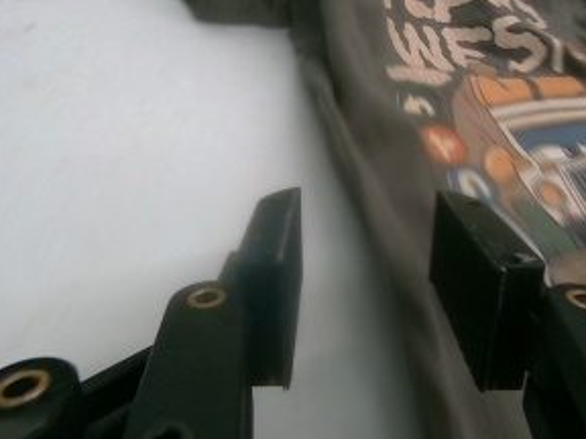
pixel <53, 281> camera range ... 115mm
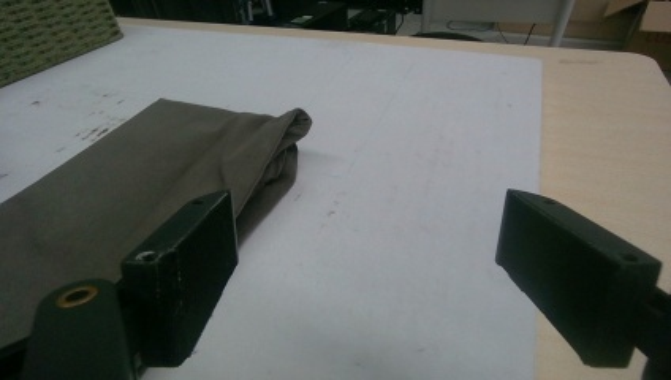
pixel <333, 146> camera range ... 271mm
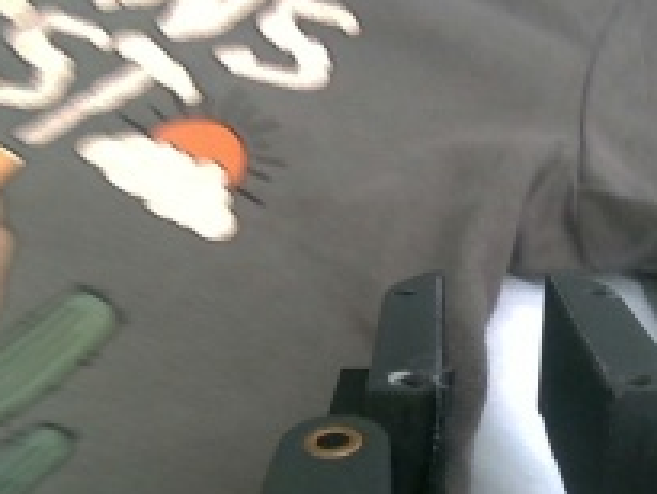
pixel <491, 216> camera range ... 136mm
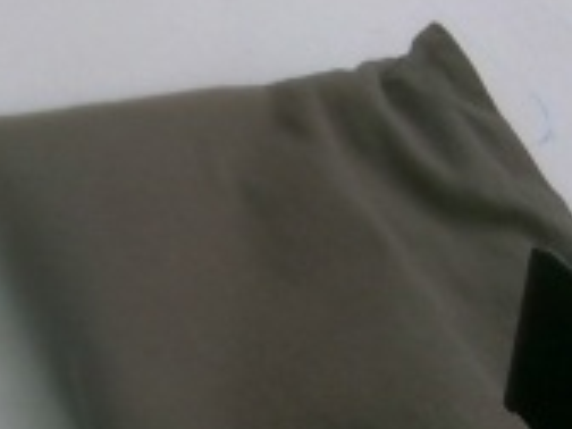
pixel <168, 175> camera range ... 186mm
